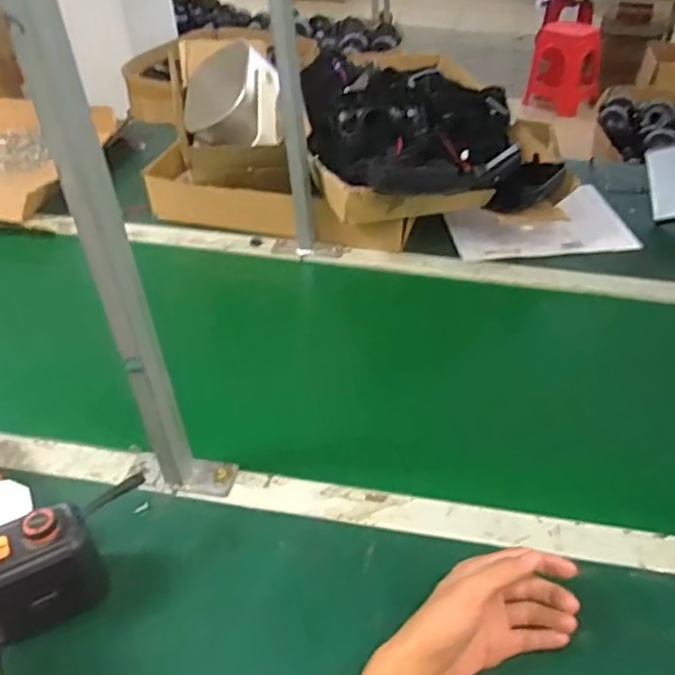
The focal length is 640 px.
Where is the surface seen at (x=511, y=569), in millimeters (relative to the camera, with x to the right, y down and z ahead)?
(135, 176, 490)

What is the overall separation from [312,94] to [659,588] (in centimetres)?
84.4

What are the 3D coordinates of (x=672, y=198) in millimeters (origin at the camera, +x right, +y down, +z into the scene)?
(532, -221, 956)

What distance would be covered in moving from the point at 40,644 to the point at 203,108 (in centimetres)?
78.3

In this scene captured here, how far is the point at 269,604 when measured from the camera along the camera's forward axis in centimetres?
58.4

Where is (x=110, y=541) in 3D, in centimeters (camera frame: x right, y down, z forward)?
(-20.2, 18.3, 62.3)

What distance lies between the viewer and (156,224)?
1.04 meters

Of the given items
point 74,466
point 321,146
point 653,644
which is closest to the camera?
point 653,644

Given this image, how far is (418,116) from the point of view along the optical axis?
0.96 metres

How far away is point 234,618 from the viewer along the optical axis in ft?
1.91

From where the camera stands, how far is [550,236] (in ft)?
3.33

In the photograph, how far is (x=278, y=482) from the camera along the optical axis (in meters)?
0.66

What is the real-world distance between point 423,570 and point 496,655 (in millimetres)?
99

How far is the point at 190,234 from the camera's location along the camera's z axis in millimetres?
1034

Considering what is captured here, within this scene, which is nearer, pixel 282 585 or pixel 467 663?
pixel 467 663

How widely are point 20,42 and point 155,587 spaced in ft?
1.46

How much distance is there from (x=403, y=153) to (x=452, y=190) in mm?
89

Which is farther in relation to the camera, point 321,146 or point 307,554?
point 321,146

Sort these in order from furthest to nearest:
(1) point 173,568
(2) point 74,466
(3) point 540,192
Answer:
1. (3) point 540,192
2. (2) point 74,466
3. (1) point 173,568

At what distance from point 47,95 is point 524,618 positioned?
0.52 m

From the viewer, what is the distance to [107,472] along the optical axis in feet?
2.24

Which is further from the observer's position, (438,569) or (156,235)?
(156,235)

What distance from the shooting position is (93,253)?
19.54 inches
